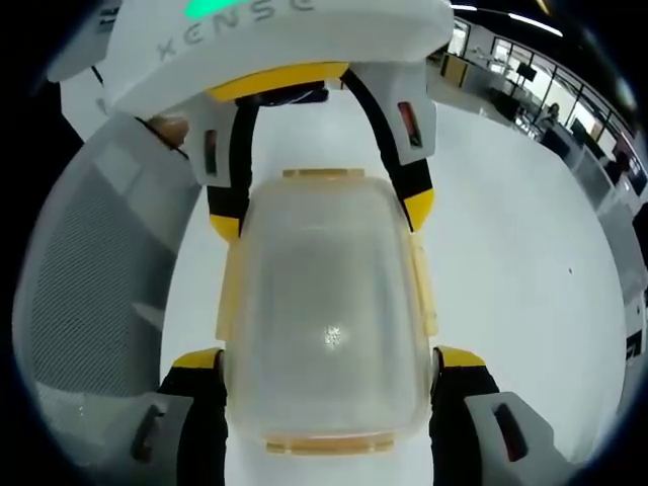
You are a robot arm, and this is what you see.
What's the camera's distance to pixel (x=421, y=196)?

4.6 inches

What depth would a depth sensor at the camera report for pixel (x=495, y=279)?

7.5 inches

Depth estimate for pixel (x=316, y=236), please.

6.1 inches

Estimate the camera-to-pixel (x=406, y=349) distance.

4.7 inches

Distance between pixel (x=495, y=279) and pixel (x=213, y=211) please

11.1 inches

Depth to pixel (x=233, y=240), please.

5.4 inches

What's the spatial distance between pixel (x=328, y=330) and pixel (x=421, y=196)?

4.0 inches

